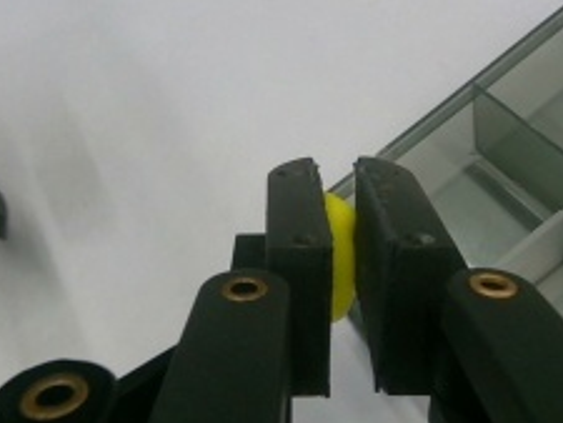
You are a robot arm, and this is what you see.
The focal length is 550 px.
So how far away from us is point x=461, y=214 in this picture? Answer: 7.5 in.
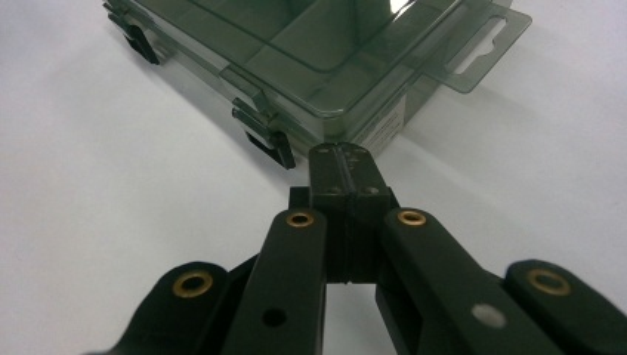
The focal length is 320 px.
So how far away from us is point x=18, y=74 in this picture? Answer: 8.7 in.
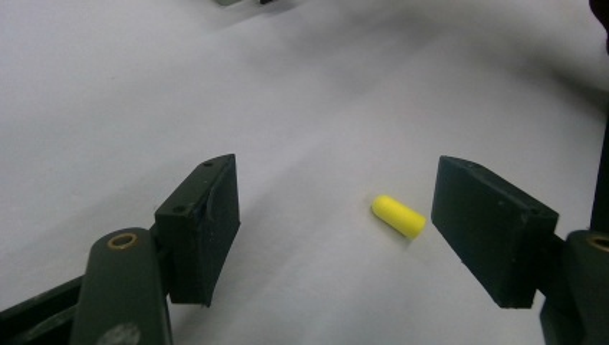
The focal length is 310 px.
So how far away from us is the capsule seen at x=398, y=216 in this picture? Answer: 5.7 in.
